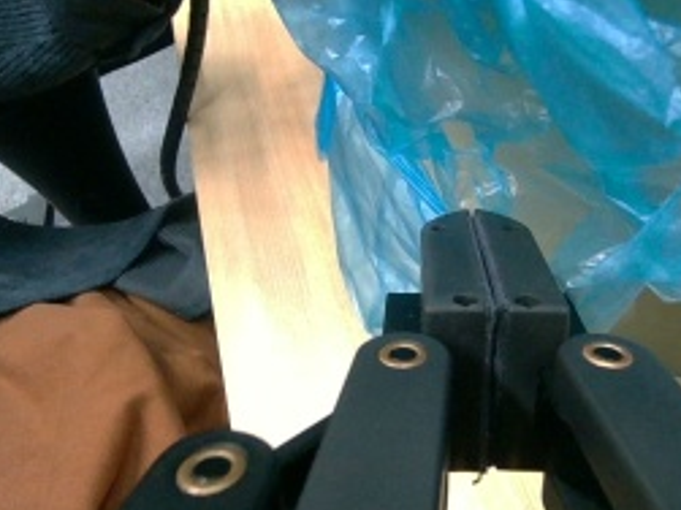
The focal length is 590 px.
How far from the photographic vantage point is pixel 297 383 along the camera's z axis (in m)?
0.263

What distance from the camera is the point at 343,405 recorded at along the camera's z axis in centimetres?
6.4

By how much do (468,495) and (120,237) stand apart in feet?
1.068

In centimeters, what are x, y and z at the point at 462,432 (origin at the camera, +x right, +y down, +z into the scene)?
(1.7, 2.5, 8.1)

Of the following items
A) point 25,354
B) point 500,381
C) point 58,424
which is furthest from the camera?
point 25,354

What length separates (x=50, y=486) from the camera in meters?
0.272

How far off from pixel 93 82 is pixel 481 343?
46.1 centimetres

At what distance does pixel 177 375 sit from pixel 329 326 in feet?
0.277

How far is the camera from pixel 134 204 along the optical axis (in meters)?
0.545

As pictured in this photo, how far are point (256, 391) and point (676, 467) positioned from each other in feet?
0.761

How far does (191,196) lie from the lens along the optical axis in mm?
435

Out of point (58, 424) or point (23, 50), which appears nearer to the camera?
point (58, 424)

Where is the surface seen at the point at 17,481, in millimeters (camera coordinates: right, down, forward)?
(-141, 100, 282)

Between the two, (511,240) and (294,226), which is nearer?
(511,240)

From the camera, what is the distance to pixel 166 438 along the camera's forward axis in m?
0.276

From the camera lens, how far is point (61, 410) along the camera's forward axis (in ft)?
0.969

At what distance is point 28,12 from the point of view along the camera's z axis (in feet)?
1.095

